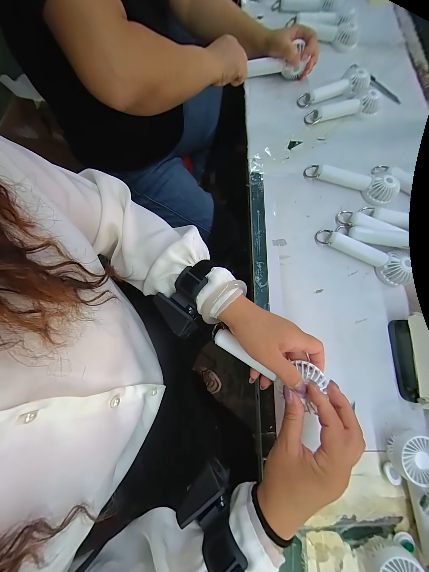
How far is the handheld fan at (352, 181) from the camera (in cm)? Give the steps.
Opposite edges: (303, 175), (400, 190)
True size: about 17.7 cm
Apparent size = sqrt((400 - 303)^2 + (190 - 175)^2) = 98 px
Focal length: about 220 px
Depth = focal length * true size / apparent size = 220 * 17.7 / 98 = 39.7 cm
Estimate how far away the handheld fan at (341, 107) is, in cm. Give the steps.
Opposite edges: (305, 123), (379, 99)
True size: about 15.8 cm
Apparent size = sqrt((379 - 305)^2 + (123 - 99)^2) = 78 px
Depth = focal length * true size / apparent size = 220 * 15.8 / 78 = 44.6 cm
